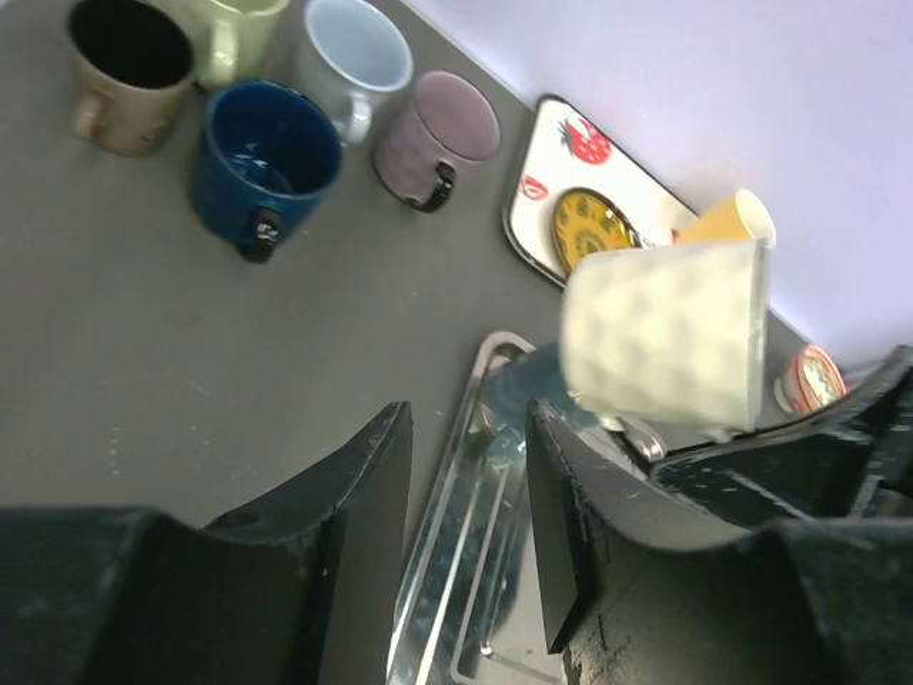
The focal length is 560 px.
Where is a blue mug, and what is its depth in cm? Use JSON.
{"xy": [271, 150], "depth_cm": 41.7}
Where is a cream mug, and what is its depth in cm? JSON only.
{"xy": [230, 32], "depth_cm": 37.6}
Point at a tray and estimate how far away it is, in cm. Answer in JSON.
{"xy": [549, 170], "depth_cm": 65.0}
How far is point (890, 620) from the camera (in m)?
0.030
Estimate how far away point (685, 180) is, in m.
0.759
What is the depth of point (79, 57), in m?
0.306
